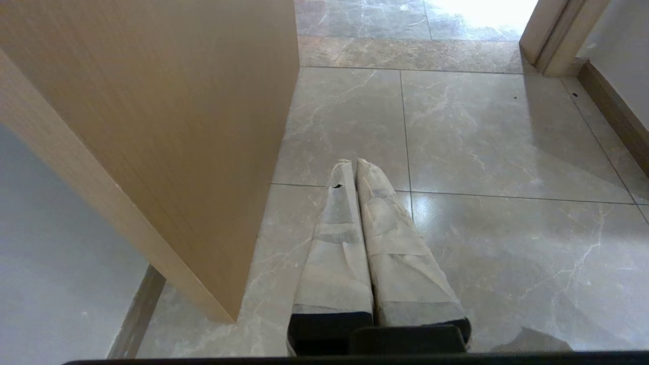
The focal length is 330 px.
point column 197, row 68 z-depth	48.4 cm.
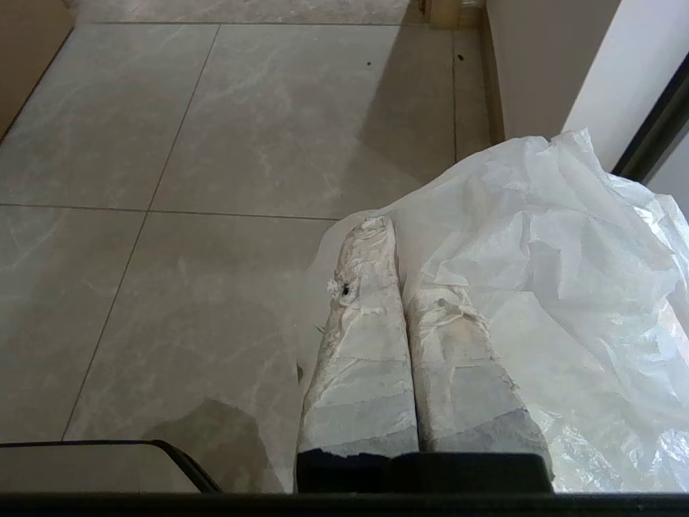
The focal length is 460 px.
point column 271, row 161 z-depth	97.9 cm.
